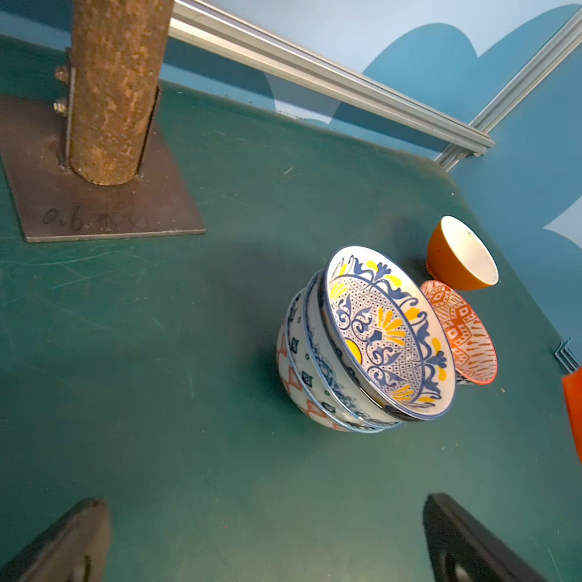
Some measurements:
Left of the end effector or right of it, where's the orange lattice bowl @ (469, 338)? Right
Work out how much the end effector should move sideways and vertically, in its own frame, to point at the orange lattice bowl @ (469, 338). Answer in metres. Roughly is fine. Right: 0.23 metres and down: 0.10 metres
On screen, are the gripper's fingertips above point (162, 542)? Yep
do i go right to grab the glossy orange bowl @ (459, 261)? Yep
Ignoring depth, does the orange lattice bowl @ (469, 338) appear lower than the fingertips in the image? Nope
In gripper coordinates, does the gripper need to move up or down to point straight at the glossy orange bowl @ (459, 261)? Down
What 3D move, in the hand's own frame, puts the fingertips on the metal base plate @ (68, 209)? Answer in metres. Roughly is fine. Left: 0.15 metres, up: 0.04 metres and forward: 0.19 metres
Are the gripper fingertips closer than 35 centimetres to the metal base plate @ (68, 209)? Yep
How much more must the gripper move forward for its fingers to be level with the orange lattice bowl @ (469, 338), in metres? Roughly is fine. 0.25 metres
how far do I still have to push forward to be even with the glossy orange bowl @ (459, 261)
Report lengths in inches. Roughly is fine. 14 inches
